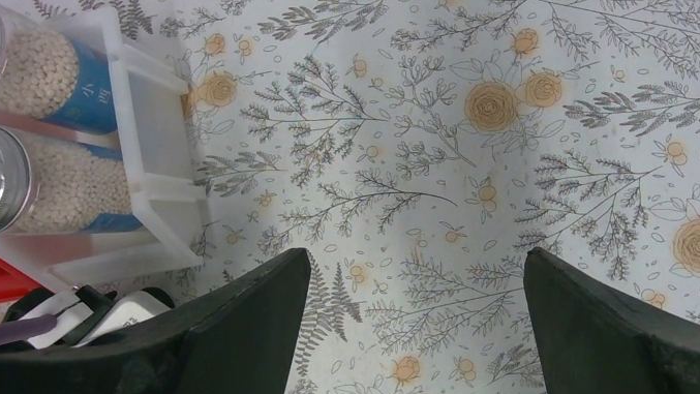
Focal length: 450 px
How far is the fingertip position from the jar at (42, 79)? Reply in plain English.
My estimate: 26.2 centimeters.
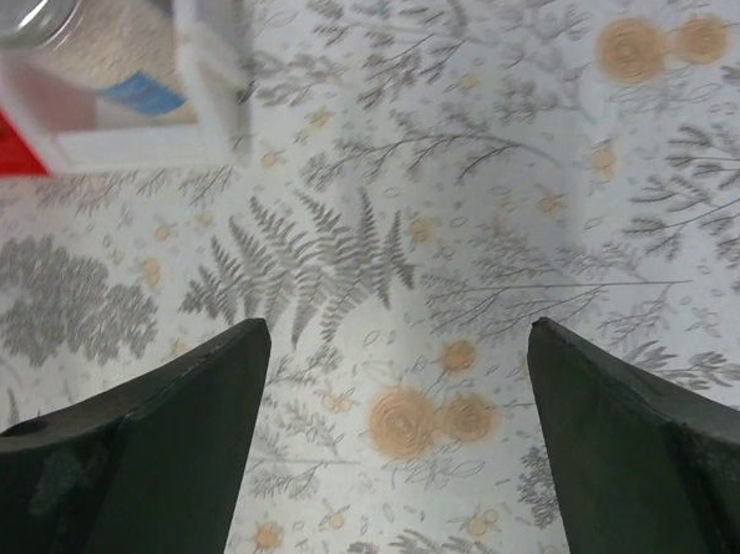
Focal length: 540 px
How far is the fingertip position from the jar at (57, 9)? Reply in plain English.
My estimate: 18.5 centimeters.
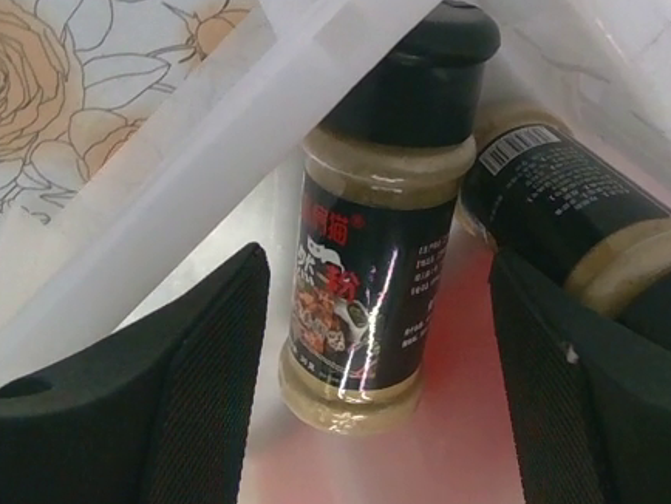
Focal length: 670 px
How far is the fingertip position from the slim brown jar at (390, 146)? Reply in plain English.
My estimate: 3.2 centimeters.
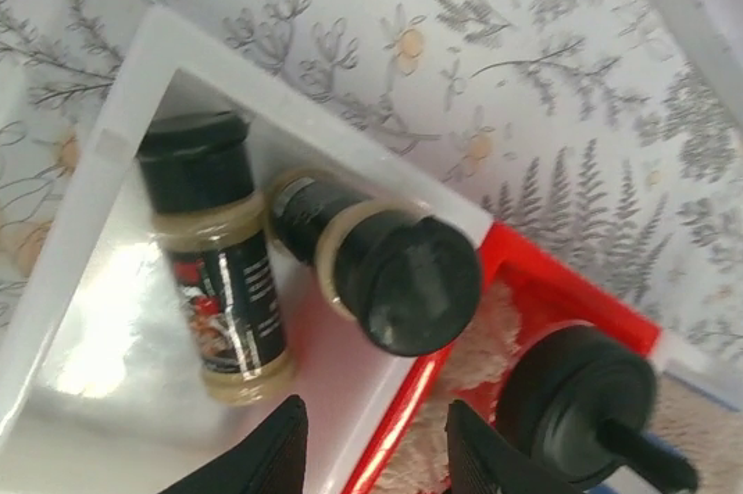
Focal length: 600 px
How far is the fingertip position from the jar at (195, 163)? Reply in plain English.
My estimate: 10.2 centimeters.
